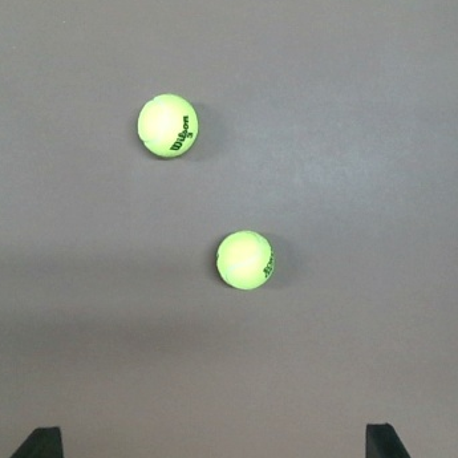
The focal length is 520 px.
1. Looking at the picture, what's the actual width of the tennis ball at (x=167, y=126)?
approx. 6.5 cm
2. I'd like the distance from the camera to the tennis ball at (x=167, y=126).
approx. 55.7 cm
